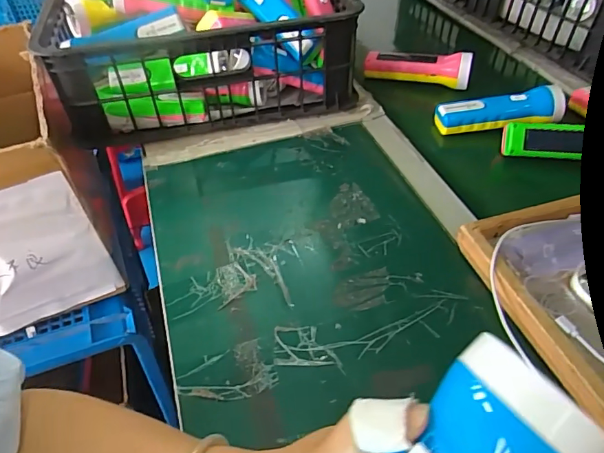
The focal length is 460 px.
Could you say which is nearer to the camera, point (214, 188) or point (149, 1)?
point (214, 188)

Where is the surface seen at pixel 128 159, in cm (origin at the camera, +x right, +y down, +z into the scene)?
(-66.4, -25.7, 176.2)

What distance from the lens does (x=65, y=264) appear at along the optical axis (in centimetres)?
58.9

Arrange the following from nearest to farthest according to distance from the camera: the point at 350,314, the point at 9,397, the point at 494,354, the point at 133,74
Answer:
the point at 494,354 < the point at 9,397 < the point at 350,314 < the point at 133,74

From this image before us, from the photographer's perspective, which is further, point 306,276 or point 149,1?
point 149,1

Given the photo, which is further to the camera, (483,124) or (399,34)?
(399,34)

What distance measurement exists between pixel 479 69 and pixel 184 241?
724mm

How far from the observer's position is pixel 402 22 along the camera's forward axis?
1.109 metres

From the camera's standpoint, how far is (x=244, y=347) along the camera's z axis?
39.8cm

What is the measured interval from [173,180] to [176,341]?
22.7cm

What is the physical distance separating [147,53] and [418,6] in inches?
29.56

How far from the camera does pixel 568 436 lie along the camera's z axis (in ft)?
0.471

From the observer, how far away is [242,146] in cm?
60.5

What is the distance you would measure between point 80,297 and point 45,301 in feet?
0.142

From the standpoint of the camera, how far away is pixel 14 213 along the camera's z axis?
0.518m

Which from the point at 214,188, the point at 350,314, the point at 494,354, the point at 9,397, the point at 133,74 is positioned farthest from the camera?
the point at 133,74

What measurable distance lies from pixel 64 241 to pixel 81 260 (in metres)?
0.037

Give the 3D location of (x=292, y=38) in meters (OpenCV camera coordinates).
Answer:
(-0.012, -0.233, 0.571)

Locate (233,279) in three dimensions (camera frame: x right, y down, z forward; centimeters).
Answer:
(-6.7, 5.2, 45.0)

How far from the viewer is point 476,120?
2.016 ft

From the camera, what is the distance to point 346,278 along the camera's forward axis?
446 mm

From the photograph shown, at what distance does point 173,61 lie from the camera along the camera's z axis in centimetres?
56.0

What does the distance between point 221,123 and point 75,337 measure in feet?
1.153
